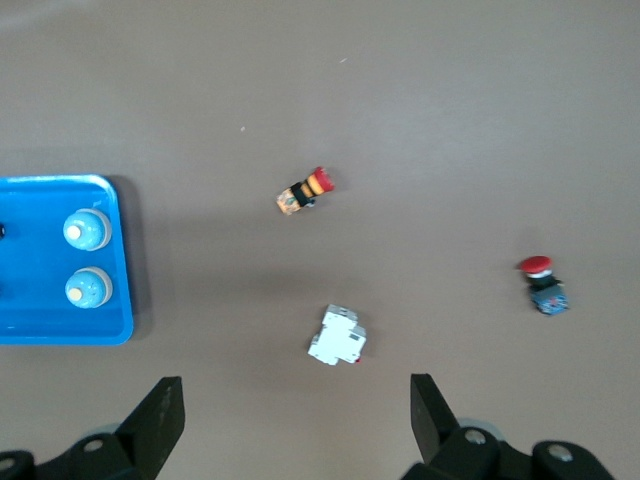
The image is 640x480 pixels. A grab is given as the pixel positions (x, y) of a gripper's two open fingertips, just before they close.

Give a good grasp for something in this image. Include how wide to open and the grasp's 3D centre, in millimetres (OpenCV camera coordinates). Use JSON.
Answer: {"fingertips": [[520, 290], [563, 276]], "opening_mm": 61, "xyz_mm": [308, 59, 541]}

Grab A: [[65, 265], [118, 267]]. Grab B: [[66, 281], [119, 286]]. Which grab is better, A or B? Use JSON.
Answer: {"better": "B", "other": "slips"}

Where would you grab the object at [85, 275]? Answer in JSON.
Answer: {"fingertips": [[80, 262], [104, 309]]}

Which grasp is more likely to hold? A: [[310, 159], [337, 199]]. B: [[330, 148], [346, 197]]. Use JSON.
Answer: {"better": "A", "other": "slips"}

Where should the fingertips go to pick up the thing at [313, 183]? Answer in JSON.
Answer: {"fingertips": [[295, 175], [318, 208]]}

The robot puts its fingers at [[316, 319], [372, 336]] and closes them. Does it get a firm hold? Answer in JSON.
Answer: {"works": true}

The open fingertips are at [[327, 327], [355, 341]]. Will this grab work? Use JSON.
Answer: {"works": false, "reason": "too_narrow"}

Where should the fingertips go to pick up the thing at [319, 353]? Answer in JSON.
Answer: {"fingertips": [[315, 322], [367, 346]]}

